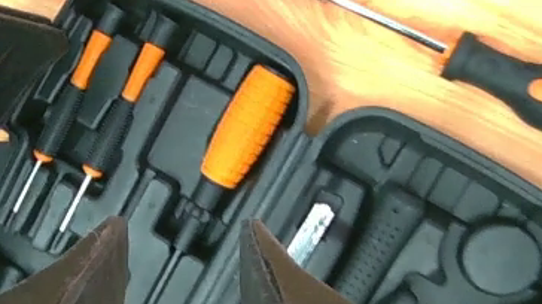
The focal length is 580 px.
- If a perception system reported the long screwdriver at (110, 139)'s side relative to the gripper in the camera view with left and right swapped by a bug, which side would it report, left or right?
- Right.
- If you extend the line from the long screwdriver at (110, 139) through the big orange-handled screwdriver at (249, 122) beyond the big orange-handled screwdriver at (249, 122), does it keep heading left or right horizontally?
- Right.
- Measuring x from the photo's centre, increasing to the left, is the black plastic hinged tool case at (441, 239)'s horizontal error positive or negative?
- Negative.
